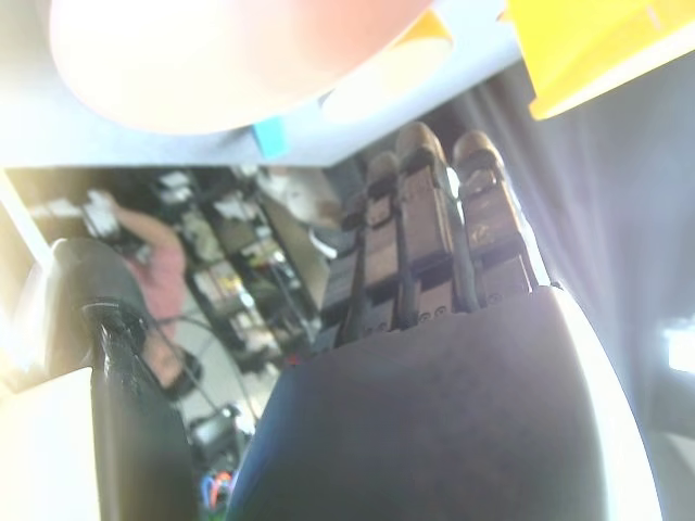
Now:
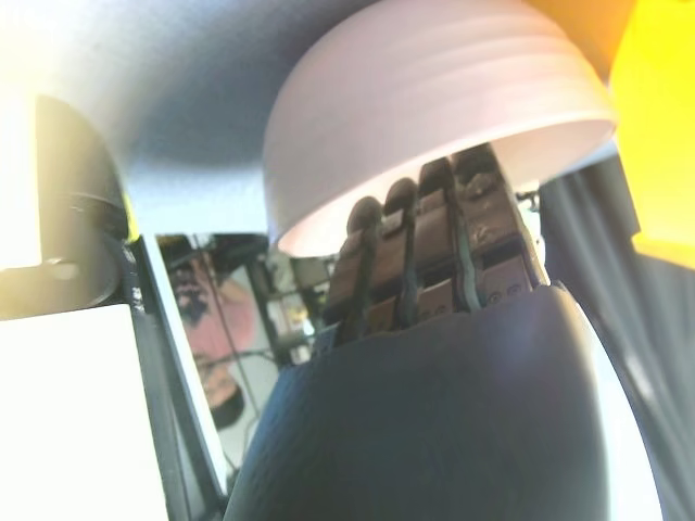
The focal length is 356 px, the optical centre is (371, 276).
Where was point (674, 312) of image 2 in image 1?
[581, 211]
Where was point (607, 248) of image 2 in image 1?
[518, 159]
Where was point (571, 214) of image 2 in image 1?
[482, 130]
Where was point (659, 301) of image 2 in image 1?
[567, 203]
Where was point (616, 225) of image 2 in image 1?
[523, 135]
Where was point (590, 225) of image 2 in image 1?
[500, 138]
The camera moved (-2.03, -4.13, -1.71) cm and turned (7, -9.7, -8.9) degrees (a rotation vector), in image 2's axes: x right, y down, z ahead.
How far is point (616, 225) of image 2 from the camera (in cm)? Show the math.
Match in image 1: (523, 135)
Lens distortion: small
With the camera's turn undone = (523, 135) rotated by (-7, 9.7, 8.9) degrees = (611, 203)
Shift in y = 203 - 225 = -22 px
Pixels from centre = 203 - 276 = -73 px
Depth = (focal length * move down - pixels from centre * move ahead) / shift = (356 * (-4.13) - (-73) * (-1.71)) / (-22) = (-1470.28 - 124.83) / (-22) = -1595.11 / (-22) = 72.5 cm
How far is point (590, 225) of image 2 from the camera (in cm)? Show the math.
Match in image 1: (500, 138)
Lens distortion: small
With the camera's turn undone = (500, 138) rotated by (-7, 9.7, 8.9) degrees = (585, 204)
Shift in y = 204 - 225 = -21 px
Pixels from centre = 204 - 276 = -72 px
Depth = (focal length * move down - pixels from centre * move ahead) / shift = (356 * (-4.13) - (-72) * (-1.71)) / (-21) = (-1470.28 - 123.12) / (-21) = -1593.4 / (-21) = 75.9 cm
